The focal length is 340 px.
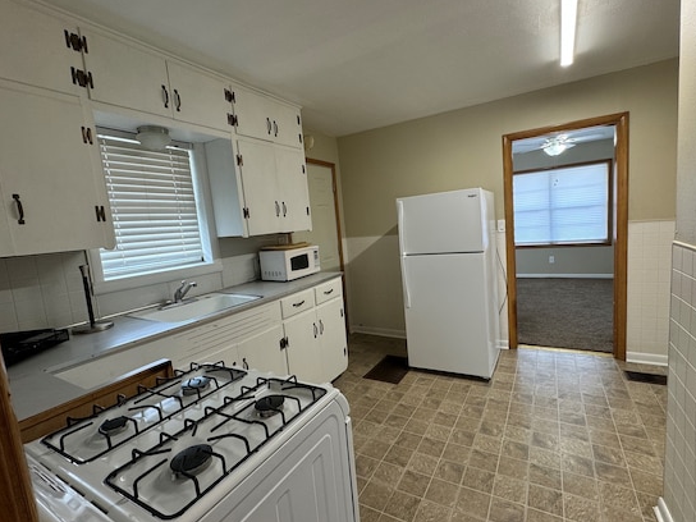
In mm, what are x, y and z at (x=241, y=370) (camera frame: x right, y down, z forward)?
(-377, 391, 1229)

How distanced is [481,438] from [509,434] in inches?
7.3

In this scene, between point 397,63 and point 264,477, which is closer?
point 264,477

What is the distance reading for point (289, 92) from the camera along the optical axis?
2730 millimetres

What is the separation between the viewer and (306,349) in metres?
2.68

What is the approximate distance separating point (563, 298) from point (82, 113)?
5683mm

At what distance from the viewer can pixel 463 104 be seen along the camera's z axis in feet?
10.4

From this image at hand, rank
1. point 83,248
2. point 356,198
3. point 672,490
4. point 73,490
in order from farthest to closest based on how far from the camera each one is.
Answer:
point 356,198 > point 83,248 > point 672,490 > point 73,490

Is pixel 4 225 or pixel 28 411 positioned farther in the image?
pixel 4 225

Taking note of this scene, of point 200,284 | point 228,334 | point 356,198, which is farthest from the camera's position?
point 356,198

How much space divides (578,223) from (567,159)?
119 cm

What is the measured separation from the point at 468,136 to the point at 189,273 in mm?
2794

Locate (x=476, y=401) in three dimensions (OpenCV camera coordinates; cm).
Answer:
(97, 105, 248)

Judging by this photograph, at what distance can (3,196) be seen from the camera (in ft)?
4.96

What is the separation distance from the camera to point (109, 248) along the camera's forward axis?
1.82 metres

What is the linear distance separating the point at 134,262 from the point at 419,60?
235cm

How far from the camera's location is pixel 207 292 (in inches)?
105

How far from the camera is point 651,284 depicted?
2.65 metres

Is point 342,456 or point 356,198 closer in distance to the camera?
point 342,456

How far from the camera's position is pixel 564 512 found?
1514 mm

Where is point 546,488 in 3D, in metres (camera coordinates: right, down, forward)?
(1.01, 1.15, 1.65)

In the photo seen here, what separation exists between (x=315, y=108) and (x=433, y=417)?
2760 mm

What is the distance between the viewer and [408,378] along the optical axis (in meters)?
2.96
